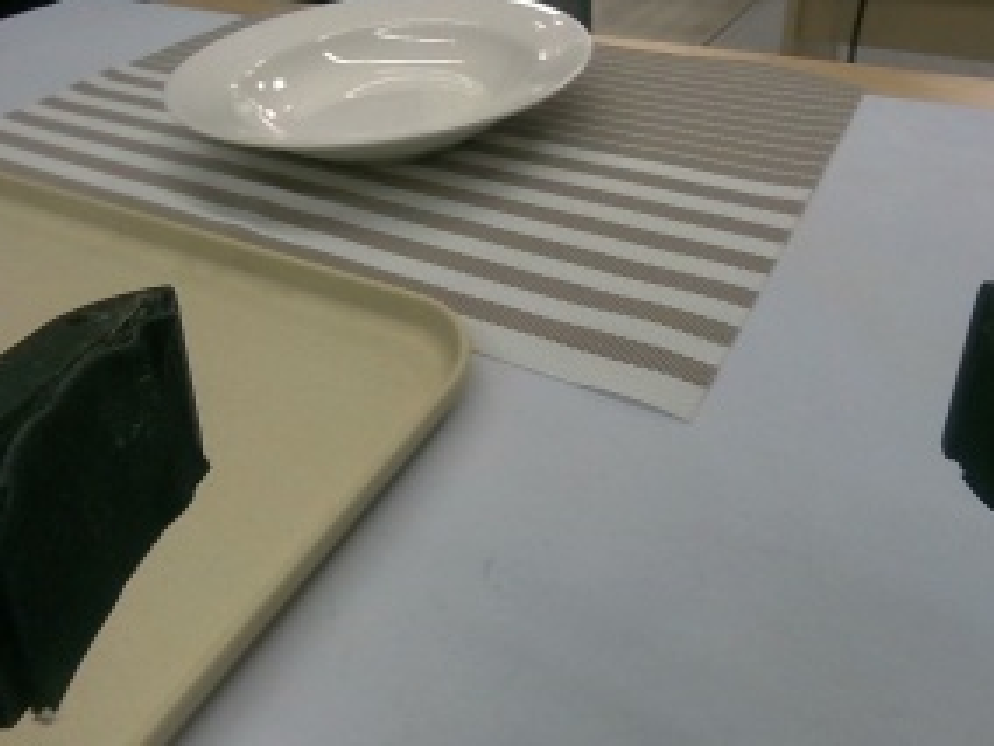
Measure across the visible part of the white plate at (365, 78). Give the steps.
Actual span ≈ 20.2 cm
Opposite edges: (168, 95), (587, 60)
Span in the image = √((587 - 168)² + (95 - 60)²) = 420 px
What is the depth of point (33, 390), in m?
0.07
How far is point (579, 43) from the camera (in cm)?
38.5
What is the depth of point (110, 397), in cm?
7.3
